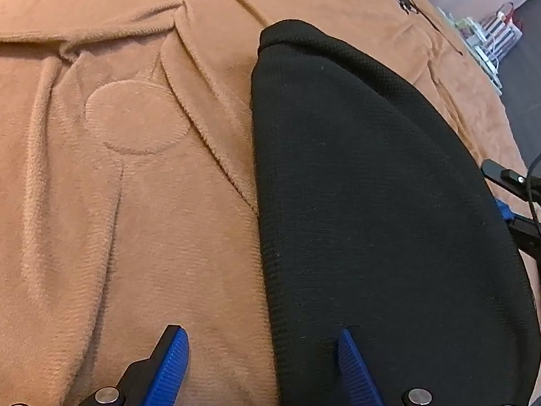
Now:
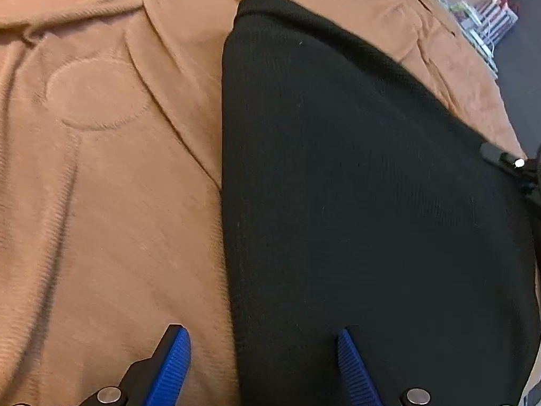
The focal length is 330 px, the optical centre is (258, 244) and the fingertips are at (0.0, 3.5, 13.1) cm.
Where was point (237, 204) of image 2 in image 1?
[271, 228]
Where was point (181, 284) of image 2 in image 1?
[224, 308]
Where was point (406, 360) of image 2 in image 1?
[415, 363]
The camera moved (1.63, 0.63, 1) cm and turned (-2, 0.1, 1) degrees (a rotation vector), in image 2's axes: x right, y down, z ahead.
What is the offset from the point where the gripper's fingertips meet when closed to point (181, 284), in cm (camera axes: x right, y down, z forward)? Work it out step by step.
In image 1: (224, 308)
Lens distortion: small
With the camera's turn undone = (224, 308) rotated by (2, -0.1, -1) degrees = (225, 297)
Shift in x = 225 - 181 = 44 px
Pixels from centre = 225 - 258 = -33 px
Depth = (focal length × move right - pixels from centre × move ahead) / shift = (330 × 1.63 - (-33) × 1) / 44 = (537.9 - (-33)) / 44 = 570.9 / 44 = 13.0 cm
Right of the camera = (x - centre x) × depth / focal length = (181 - 258) × 13.0 / 330 = -3.0 cm
Down from the camera = (y - centre y) × depth / focal length = (284 - 244) × 13.0 / 330 = 1.6 cm
Offset = (right, down, depth) - fingertips = (-3.0, 1.6, 13.0) - (0.0, 3.5, 13.1) = (-3.0, -1.9, -0.1) cm
Would closing now pinch that exact spot? maybe
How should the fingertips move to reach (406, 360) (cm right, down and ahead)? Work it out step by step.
In image 1: (415, 363)
Lens distortion: too large to triangulate
Estimated depth ≈ 14.8 cm
Right of the camera ≈ 7.5 cm
Down from the camera ≈ 5.9 cm
Offset = (right, down, depth) - fingertips = (7.5, 5.9, 14.8) - (0.0, 3.5, 13.1) = (7.5, 2.4, 1.7) cm
Would closing now pinch that exact spot? no
